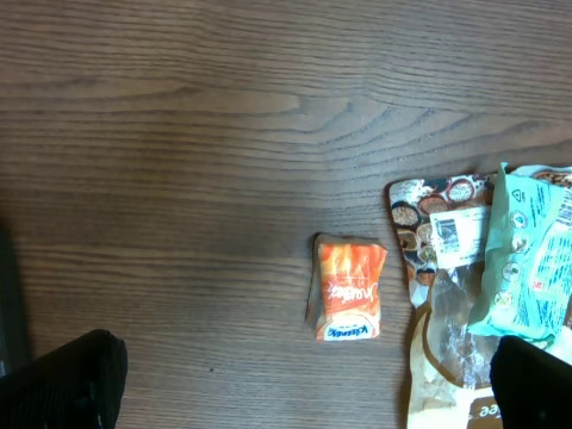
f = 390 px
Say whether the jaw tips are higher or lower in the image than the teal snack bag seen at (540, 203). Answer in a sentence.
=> In the image, the jaw tips appear lower than the teal snack bag seen at (540, 203).
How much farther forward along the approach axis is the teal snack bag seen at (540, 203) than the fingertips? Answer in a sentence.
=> The along-axis distance from the fingertips to the teal snack bag seen at (540, 203) works out to 0.169 m.
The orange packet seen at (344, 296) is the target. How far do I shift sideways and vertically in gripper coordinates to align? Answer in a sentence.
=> Move the gripper 0.028 m to the right and 0.100 m down.
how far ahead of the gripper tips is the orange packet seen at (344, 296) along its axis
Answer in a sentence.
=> The approach depth from the fingertips to the orange packet seen at (344, 296) is about 0.151 m.
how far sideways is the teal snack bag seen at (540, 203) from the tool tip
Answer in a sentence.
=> The lateral move that lines the hand up with the teal snack bag seen at (540, 203) is 0.161 m to the right.
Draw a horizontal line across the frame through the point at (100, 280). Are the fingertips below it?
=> Yes.
